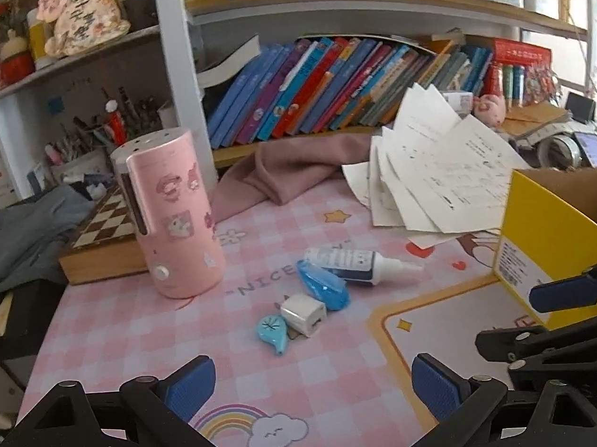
Question: Where should a text box go to avoid covering the yellow cardboard box located at (546, 237), right or left?
Answer: left

Question: If the image were wrongly displayed as its mirror image, which way would one look from the blue wrapped packet located at (323, 284) to find the tall pink cylinder located at (169, 213), right or left?
Answer: right

Question: Suppose a camera move to centre the yellow cardboard box located at (546, 237) is too large. Which side of centre will the yellow cardboard box located at (546, 237) end up on, left or right?
Answer: left

